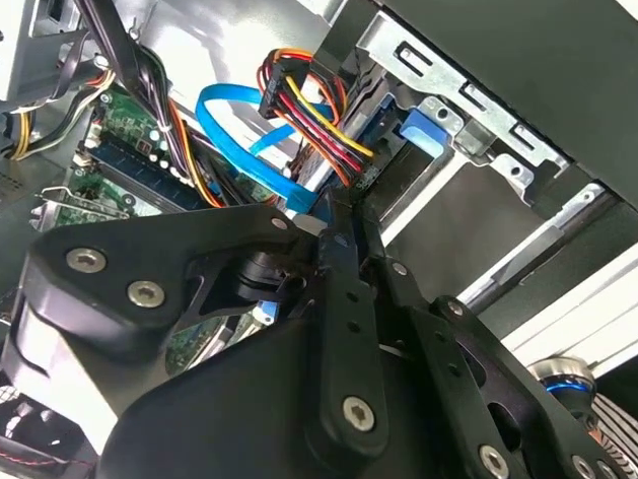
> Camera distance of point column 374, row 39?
121mm
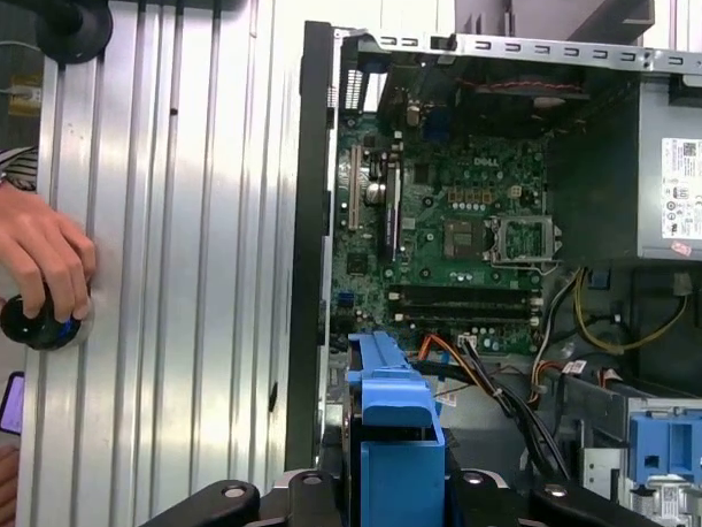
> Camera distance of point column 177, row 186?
486mm
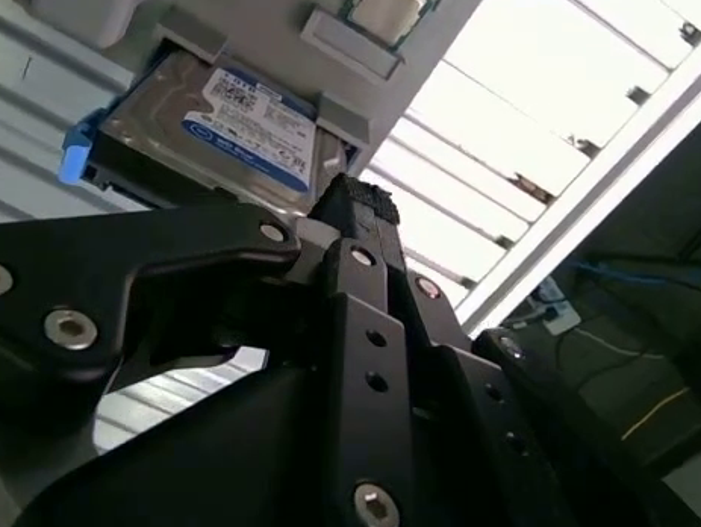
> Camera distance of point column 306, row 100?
345mm
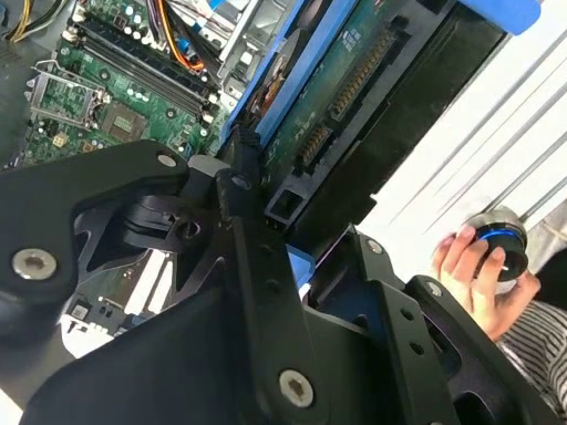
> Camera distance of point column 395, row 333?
91mm
